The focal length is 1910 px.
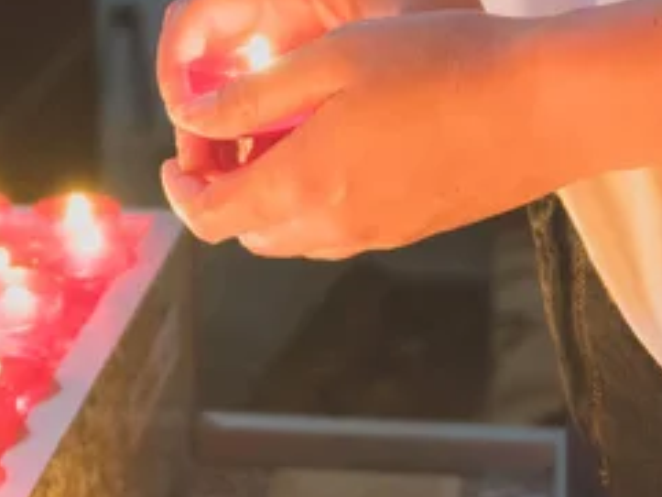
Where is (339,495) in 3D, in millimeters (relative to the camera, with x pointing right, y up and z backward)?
(7, -213, -1652)

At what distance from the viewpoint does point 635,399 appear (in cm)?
86

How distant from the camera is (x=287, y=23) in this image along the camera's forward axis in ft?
3.35

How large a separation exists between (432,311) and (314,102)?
10.1 ft

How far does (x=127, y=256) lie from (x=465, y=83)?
771 mm

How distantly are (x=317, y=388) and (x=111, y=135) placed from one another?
0.65 m

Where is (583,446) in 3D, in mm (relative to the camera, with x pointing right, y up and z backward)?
(161, -126, -1236)

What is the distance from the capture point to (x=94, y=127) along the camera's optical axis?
11.0ft

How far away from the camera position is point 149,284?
4.72ft

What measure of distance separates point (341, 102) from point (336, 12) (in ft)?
1.00

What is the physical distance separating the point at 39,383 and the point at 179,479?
1.54ft

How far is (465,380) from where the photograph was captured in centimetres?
359

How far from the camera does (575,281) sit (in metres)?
0.90

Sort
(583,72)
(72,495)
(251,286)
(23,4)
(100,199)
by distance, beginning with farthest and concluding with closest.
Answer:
(251,286)
(23,4)
(100,199)
(72,495)
(583,72)

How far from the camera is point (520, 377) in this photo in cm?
314

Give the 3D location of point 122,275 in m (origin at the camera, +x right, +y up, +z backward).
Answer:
(-0.16, -0.02, -1.45)

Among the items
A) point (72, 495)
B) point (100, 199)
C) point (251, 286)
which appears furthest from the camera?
point (251, 286)

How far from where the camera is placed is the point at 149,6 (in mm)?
3633

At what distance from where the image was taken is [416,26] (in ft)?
2.48

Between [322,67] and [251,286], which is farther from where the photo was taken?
[251,286]

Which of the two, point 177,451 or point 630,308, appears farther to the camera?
point 177,451

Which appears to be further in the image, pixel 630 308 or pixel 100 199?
pixel 100 199

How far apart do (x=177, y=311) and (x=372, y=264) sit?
2.39 m
